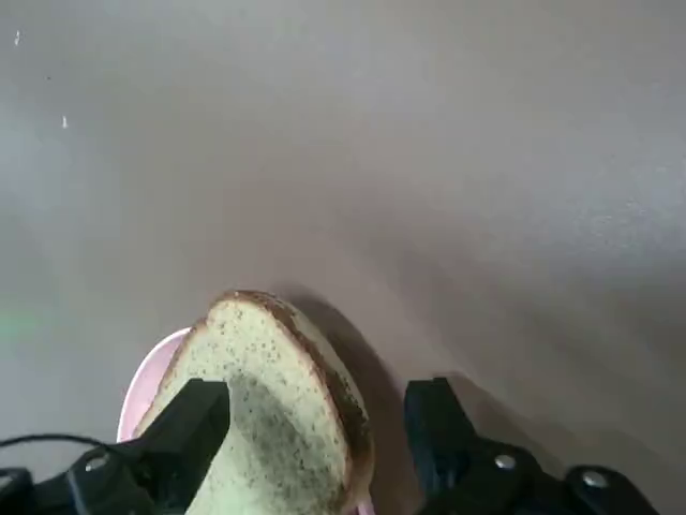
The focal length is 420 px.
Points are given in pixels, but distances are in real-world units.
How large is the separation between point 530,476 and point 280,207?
178mm

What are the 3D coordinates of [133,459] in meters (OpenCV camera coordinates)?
(-0.049, 0.045, 0.094)

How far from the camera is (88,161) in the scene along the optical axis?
36.2cm

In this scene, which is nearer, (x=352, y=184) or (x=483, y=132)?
(x=483, y=132)

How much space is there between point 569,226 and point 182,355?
0.18 metres

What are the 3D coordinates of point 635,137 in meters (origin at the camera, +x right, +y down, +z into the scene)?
(0.097, -0.042, 0.139)

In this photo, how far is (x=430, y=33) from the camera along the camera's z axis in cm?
18.2

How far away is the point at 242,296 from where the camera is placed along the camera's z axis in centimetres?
18.0

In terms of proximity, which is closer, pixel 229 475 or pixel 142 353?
pixel 229 475

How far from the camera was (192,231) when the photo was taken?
27.4 centimetres

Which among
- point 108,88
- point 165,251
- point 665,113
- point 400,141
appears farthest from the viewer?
point 108,88

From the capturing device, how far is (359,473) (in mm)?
150

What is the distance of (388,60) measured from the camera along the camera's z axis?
0.19 metres

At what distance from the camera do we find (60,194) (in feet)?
1.29

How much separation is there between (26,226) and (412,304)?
1.495 ft

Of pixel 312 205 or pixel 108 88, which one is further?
pixel 108 88

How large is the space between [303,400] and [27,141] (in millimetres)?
472

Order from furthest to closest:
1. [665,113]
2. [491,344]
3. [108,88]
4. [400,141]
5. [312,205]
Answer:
[108,88], [312,205], [400,141], [491,344], [665,113]

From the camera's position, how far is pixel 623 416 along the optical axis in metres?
0.14

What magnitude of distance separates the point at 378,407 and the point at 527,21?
0.17m

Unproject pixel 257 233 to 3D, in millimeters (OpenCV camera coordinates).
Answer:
(-51, -16, 240)

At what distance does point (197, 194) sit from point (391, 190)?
0.474 feet

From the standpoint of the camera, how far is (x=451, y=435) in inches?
4.16
